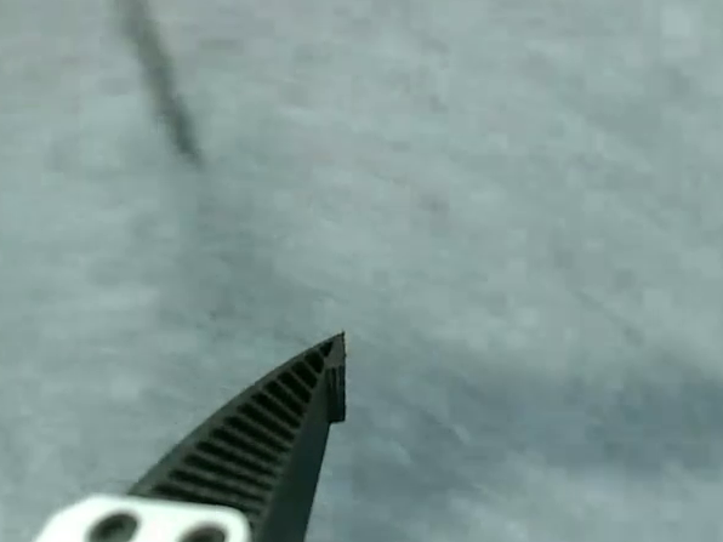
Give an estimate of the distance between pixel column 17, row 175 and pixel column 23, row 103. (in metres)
I get 0.030 meters.
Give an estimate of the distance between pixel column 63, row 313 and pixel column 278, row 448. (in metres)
I get 0.136 meters.
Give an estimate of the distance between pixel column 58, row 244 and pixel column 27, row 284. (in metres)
I get 0.019 meters.
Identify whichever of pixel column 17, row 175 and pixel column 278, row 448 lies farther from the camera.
I think pixel column 17, row 175.
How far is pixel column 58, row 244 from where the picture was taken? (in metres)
About 0.202 meters from the camera.
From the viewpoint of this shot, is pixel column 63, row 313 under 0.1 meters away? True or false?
false
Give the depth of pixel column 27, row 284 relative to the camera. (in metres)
That's 0.204 meters.
